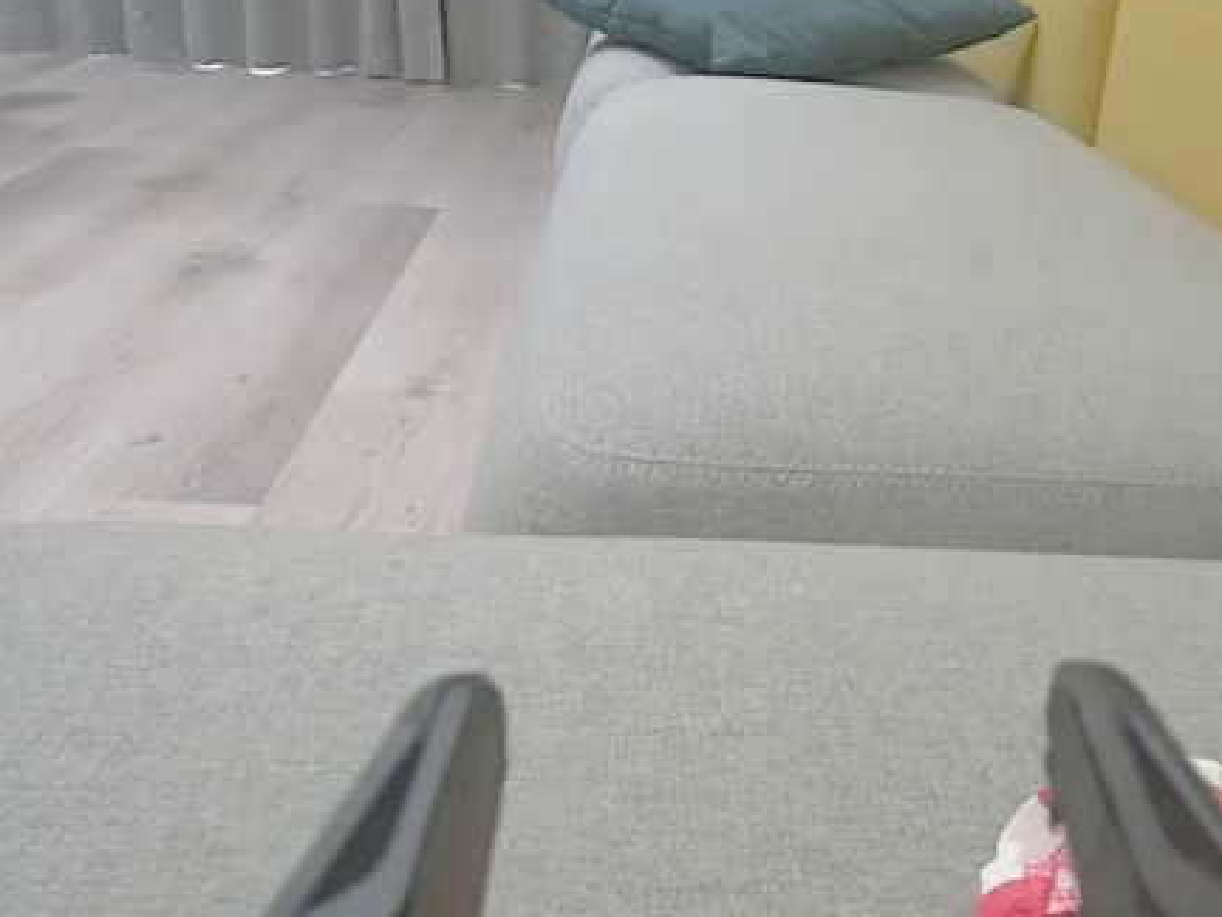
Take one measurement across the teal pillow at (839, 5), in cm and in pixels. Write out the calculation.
Actual size ≈ 62.5 cm
Opposite edges: (553, 5), (1028, 5)
Size in the image = 1028 − 553 = 475 px
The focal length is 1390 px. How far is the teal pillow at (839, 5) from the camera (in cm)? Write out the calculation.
Distance from the camera = focal length × actual size ÷ size in the image = 1390 × 62.5 ÷ 475 = 182.9 cm
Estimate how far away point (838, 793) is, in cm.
34.2
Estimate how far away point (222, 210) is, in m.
2.261
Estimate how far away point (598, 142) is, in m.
1.282
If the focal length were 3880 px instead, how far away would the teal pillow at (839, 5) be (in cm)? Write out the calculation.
Distance from the camera = focal length × actual size ÷ size in the image = 3880 × 62.5 ÷ 475 = 510.5 cm
